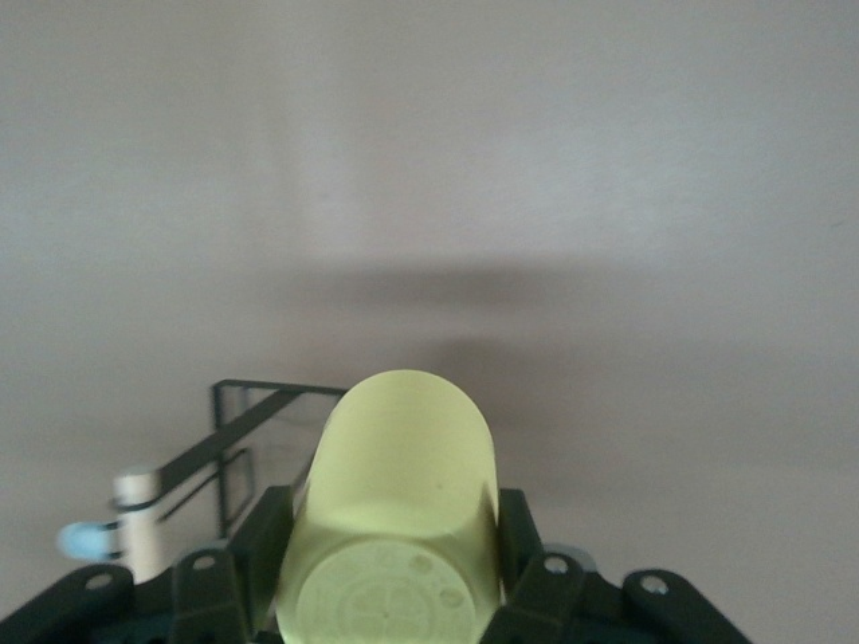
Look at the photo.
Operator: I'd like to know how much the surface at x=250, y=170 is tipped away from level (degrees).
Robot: 0
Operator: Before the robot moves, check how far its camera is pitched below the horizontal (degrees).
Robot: 76
